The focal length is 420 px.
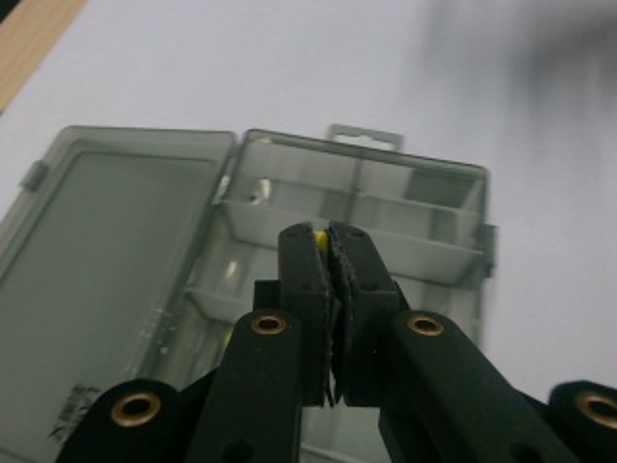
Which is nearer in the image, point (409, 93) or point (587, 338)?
point (587, 338)

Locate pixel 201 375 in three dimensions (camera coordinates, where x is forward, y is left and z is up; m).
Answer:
(0.210, 0.055, -0.073)

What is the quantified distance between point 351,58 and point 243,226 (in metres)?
0.17

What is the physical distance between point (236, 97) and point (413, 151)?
0.13 metres

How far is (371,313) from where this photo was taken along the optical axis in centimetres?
7.9

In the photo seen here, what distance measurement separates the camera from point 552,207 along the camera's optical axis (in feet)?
0.84

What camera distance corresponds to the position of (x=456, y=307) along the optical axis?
0.746ft

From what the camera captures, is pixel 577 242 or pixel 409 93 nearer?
pixel 577 242

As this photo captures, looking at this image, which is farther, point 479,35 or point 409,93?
point 479,35

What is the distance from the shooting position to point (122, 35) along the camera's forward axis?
34.1 centimetres

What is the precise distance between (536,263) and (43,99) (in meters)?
0.36

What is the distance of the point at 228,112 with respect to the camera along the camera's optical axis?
298 millimetres

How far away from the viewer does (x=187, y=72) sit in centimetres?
31.8

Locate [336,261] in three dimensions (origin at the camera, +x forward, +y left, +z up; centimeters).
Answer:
(9.5, -0.6, -0.7)

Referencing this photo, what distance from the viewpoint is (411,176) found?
0.763ft

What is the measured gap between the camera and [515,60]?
1.021 feet

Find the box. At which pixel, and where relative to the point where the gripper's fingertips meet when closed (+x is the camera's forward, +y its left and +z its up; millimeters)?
(413, 174), offset (116, -54, 38)

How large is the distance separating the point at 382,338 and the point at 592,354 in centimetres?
19.3
